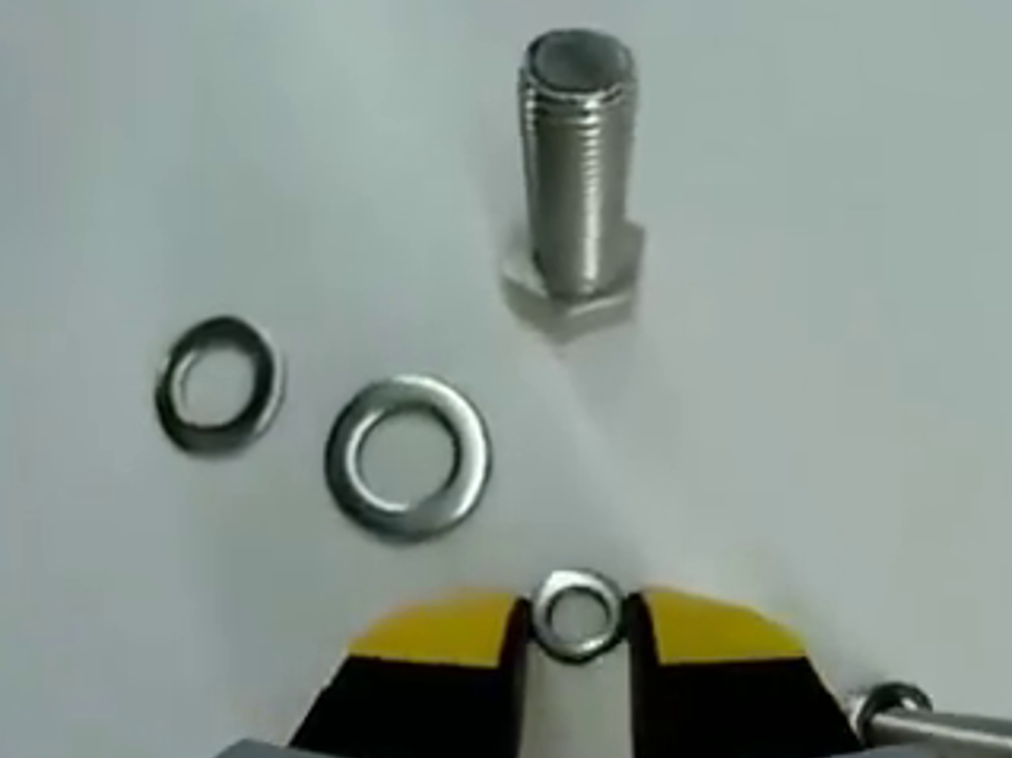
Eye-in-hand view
Euclidean the small washer located at (x=578, y=616)–the small bolt located at (x=956, y=734) (meters) = 0.075
width of the large steel bolt located at (x=578, y=179) (meters) = 0.018
proximity winner the small washer vs the small bolt located at (x=956, y=734) = small bolt
the large steel bolt located at (x=578, y=179) range from camera (meters) = 0.115
